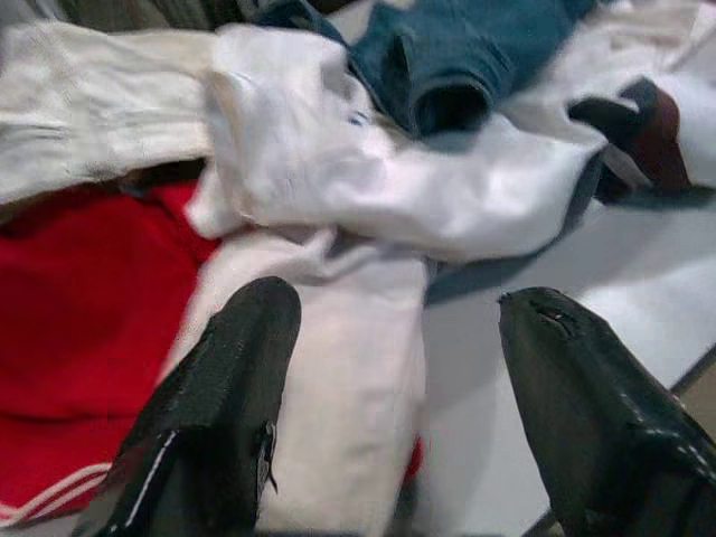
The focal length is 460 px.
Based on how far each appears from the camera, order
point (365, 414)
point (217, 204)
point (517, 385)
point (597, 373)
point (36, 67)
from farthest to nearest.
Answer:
point (36, 67) > point (217, 204) > point (365, 414) > point (517, 385) > point (597, 373)

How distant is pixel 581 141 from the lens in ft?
0.709

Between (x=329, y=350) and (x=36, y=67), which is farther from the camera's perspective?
(x=36, y=67)

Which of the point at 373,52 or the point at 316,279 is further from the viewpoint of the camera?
the point at 373,52

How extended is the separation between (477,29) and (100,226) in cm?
22.3

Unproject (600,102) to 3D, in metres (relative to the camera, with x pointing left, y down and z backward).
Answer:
(-0.114, -0.080, -0.216)

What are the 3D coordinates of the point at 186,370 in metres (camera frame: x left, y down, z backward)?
(0.026, 0.015, -0.067)

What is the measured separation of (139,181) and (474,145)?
0.185m

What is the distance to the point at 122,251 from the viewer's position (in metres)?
0.244

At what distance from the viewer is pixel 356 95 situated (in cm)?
28.4

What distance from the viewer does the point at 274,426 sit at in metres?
0.086

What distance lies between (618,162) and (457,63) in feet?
0.336

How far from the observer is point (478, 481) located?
0.173 metres

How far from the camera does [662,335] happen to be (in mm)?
194

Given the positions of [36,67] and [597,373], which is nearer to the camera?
[597,373]

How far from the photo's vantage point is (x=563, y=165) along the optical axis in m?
0.210

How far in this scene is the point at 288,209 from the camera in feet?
0.574

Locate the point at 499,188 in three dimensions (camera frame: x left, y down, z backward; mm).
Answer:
(-62, -36, -205)

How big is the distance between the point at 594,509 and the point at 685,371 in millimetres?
151

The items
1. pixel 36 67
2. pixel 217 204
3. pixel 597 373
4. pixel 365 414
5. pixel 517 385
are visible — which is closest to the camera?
pixel 597 373

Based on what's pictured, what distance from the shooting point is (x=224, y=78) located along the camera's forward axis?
169mm

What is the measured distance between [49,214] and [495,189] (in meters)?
0.236
